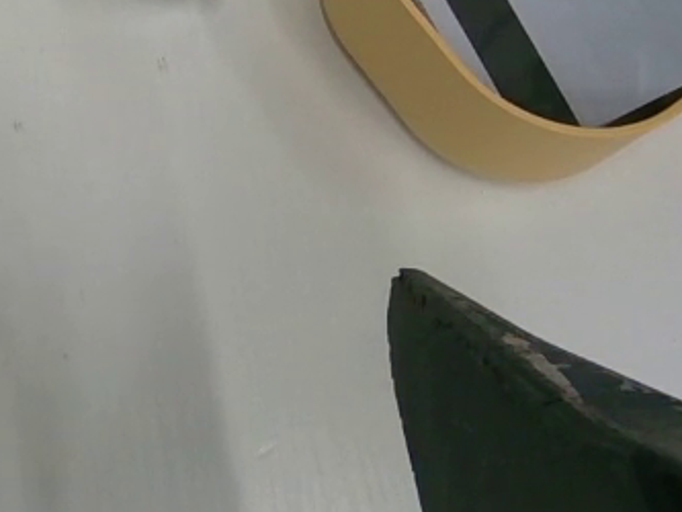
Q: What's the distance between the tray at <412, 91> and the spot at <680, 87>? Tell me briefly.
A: Around 6.3 centimeters.
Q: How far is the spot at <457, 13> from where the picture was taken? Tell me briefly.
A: The depth is 23.4 centimeters.
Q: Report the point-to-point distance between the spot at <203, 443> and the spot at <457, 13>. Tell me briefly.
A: 12.6 centimeters
